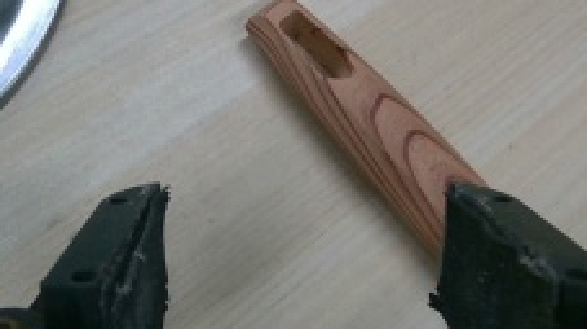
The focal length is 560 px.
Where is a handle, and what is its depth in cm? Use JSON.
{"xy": [365, 112], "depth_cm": 14.6}
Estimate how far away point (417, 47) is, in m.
0.168
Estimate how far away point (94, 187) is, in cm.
14.1
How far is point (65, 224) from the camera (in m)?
0.138
